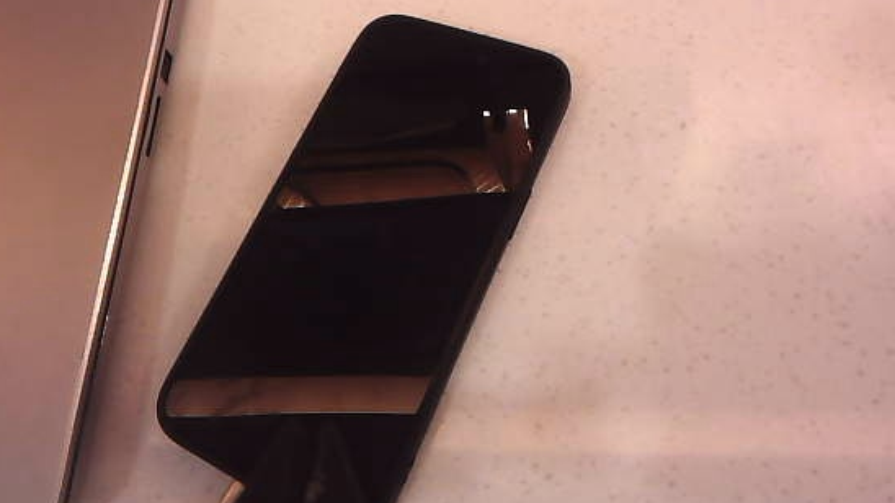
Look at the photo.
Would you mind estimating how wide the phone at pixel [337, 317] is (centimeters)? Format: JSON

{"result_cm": 8.0}

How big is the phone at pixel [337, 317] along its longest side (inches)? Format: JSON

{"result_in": 5.7}

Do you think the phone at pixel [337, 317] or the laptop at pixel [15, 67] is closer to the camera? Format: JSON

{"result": "phone"}

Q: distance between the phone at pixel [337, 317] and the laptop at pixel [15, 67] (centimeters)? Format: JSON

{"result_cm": 17.1}

